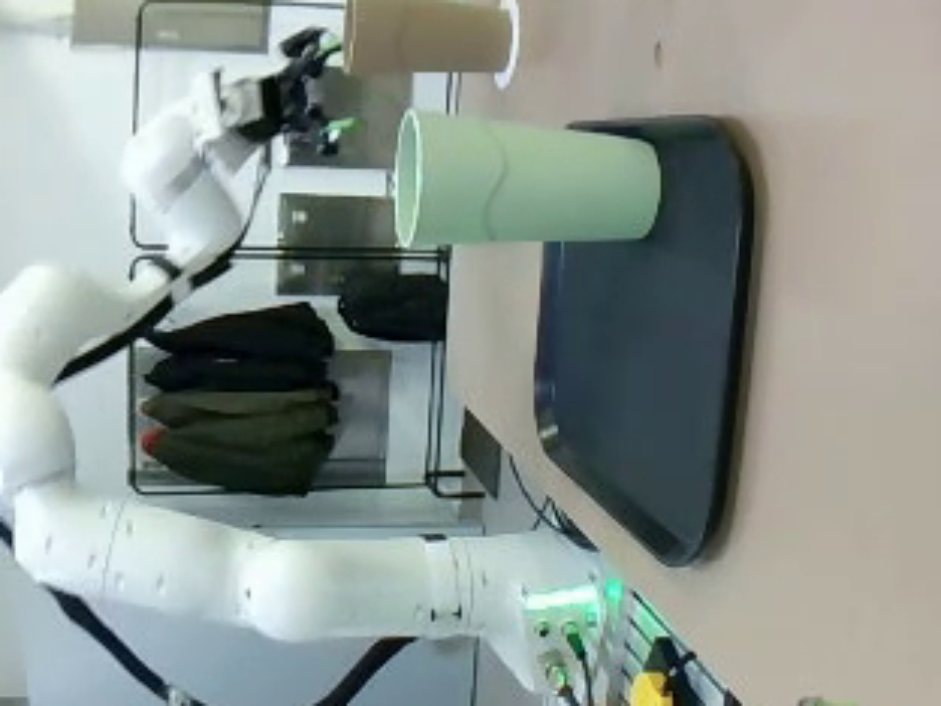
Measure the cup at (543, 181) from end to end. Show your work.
Real span: about 17.1 cm
Endpoints: (396, 181), (659, 181)
Span in the image = 659 - 396 = 263 px
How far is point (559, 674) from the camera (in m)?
1.14
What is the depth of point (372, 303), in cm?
427.9
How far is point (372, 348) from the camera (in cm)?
467.0
